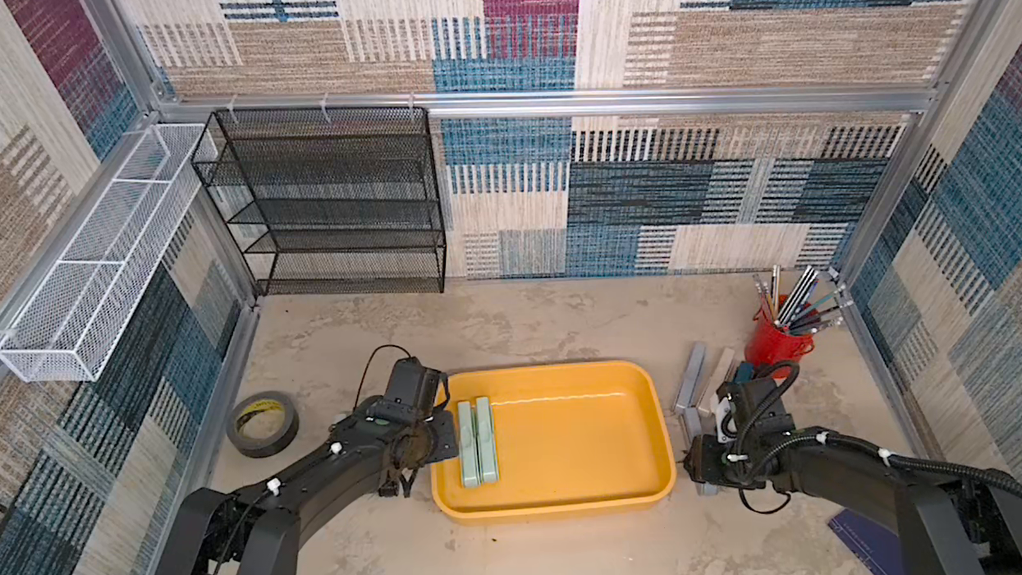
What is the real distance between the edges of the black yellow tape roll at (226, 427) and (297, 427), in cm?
11.5
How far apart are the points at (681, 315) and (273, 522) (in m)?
0.89
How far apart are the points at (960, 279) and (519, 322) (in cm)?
71.4
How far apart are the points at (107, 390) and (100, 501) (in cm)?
14.8
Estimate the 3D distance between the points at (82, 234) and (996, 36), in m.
1.24
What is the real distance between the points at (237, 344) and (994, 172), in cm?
127.6
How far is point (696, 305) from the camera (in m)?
1.20
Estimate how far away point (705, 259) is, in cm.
124.8
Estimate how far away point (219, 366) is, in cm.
116.7
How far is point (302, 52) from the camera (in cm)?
90.7
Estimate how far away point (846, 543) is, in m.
0.89
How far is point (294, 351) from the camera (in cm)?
113.3
